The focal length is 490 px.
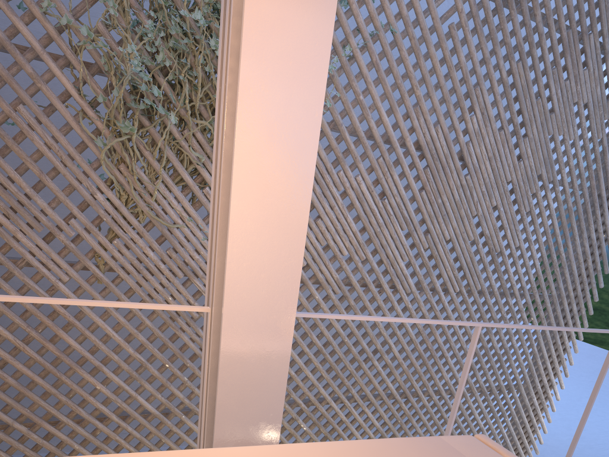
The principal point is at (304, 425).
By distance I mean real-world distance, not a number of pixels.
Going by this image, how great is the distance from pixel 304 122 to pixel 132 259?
5.40 feet

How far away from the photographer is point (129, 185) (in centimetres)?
213

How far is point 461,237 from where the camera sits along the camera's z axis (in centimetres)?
311

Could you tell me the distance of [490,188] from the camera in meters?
3.05

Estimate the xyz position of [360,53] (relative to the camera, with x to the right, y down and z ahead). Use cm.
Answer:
(27, -178, 235)

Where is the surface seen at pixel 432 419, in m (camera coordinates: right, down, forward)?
(0.98, -0.05, 3.76)

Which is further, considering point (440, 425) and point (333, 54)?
point (440, 425)

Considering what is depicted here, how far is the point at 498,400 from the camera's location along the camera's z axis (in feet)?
13.2

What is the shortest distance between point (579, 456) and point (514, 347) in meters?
2.31

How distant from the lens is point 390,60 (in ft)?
7.97

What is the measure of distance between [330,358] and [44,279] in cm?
209

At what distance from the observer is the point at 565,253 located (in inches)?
147

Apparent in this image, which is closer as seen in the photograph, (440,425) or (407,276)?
(407,276)

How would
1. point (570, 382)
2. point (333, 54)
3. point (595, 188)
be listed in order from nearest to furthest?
point (333, 54) → point (595, 188) → point (570, 382)

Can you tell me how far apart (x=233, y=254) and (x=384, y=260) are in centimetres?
222

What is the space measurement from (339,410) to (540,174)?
2.04m

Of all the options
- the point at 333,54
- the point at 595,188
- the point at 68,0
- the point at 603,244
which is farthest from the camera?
the point at 603,244

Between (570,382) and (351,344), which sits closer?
(351,344)

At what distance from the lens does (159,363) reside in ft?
13.0

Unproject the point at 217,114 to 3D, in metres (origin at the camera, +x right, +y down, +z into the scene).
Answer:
(-0.16, -0.57, 0.90)

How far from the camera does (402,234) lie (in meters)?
2.89

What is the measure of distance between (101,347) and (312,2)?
74.7 inches

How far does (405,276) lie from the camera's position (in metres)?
3.04
